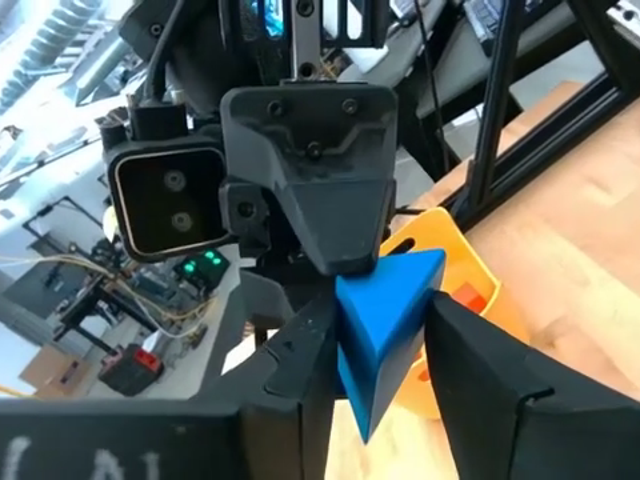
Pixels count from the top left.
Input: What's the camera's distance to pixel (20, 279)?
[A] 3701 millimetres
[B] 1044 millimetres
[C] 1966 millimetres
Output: [A] 3701 millimetres
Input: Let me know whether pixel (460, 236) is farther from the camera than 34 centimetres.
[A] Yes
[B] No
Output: [A] Yes
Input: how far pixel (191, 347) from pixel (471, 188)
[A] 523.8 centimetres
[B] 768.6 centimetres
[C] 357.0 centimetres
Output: [C] 357.0 centimetres
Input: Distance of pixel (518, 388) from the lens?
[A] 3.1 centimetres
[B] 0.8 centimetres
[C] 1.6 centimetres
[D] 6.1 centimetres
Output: [D] 6.1 centimetres
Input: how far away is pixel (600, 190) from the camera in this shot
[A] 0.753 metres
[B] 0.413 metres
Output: [B] 0.413 metres
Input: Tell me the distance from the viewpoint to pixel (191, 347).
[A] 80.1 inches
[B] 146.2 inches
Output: [B] 146.2 inches
